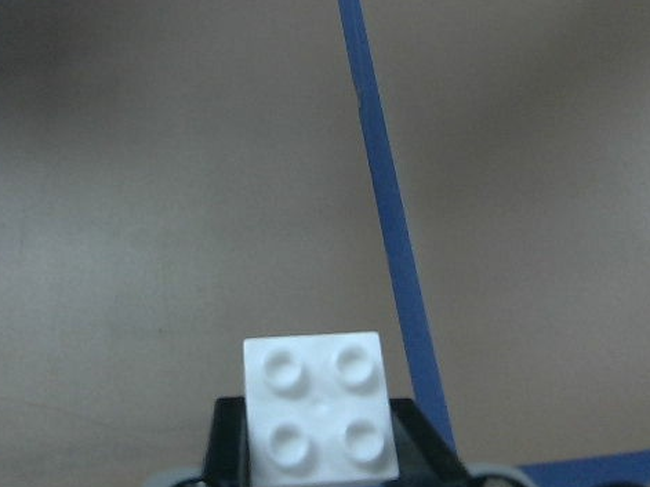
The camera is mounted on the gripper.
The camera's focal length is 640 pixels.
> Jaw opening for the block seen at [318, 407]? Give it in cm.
~3.1 centimeters
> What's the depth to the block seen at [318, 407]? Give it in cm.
~14.1 centimeters
